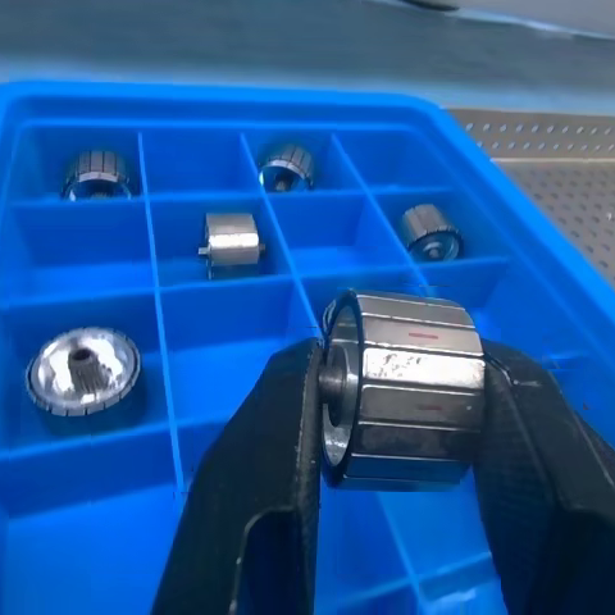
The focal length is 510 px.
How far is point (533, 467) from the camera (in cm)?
6.2
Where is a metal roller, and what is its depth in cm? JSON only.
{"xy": [401, 378], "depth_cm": 7.8}
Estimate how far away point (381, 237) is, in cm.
23.3
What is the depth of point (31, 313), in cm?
15.5
